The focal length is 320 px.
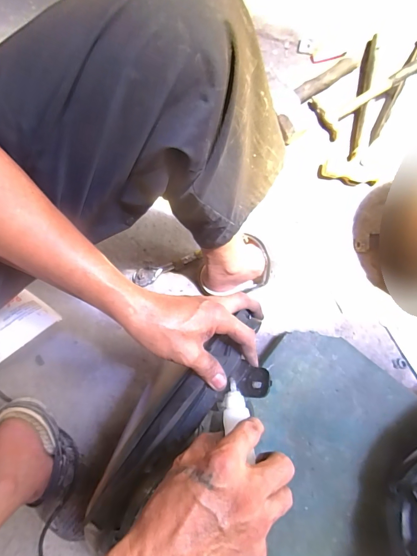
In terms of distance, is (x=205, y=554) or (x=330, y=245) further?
(x=330, y=245)

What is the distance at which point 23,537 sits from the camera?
0.575 m

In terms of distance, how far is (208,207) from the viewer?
0.368 metres

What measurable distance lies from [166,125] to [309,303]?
1.629 ft

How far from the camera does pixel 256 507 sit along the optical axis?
249mm

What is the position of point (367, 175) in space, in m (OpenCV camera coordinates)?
(0.338, -0.222, 0.692)

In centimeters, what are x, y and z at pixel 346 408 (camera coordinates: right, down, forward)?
(24.1, 22.7, 59.6)

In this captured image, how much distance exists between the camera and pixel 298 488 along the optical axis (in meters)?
0.572

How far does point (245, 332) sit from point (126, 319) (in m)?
0.123

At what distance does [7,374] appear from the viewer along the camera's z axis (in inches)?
23.76

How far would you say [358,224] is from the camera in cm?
68.2

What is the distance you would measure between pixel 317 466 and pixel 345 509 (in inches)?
3.06

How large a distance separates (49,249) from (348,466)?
594mm

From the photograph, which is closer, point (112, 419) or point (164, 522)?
point (164, 522)

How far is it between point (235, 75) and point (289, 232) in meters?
0.421

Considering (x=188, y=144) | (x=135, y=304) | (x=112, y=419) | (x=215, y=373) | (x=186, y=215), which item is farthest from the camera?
(x=112, y=419)

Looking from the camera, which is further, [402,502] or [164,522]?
[402,502]

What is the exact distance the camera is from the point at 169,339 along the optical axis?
31.2 cm

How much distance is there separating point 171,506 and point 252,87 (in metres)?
0.375

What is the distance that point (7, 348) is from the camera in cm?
43.9

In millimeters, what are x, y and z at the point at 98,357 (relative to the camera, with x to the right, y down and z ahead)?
(-216, 151, 633)

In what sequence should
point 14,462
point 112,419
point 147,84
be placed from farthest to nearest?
point 112,419 → point 14,462 → point 147,84

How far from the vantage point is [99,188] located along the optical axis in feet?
0.976
